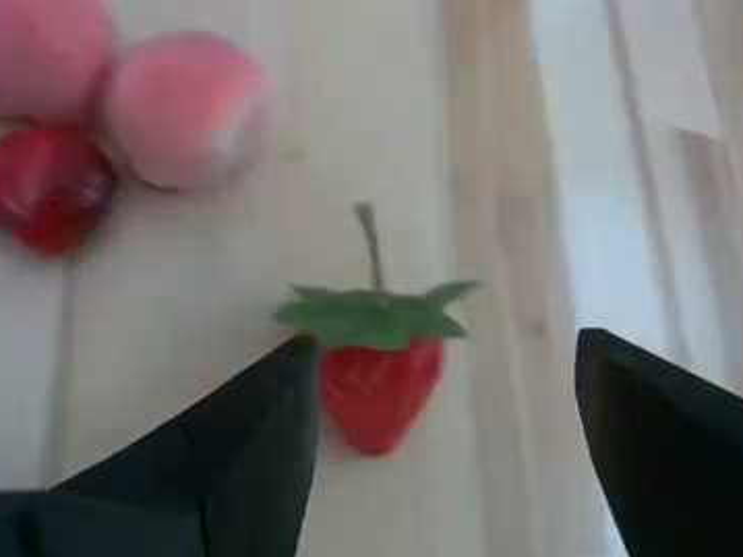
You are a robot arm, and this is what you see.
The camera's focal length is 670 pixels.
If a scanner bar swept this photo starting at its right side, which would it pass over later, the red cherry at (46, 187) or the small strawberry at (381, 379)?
the red cherry

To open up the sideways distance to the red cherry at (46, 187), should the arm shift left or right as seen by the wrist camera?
right

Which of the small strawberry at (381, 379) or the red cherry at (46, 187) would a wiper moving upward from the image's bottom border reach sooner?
the small strawberry

